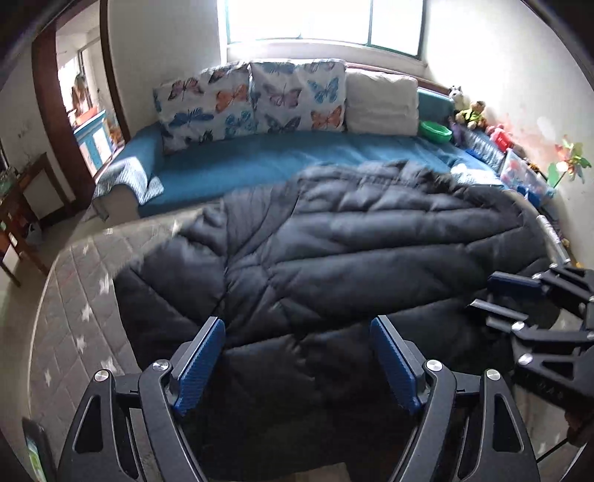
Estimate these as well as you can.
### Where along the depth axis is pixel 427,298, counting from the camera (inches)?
5.7 inches

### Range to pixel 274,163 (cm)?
99.5 centimeters

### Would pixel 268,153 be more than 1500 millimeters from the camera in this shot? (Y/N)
N

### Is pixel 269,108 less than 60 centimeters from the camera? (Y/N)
N

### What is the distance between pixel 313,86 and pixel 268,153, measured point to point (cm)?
51.3 centimeters

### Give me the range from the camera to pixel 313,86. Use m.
1.045 meters

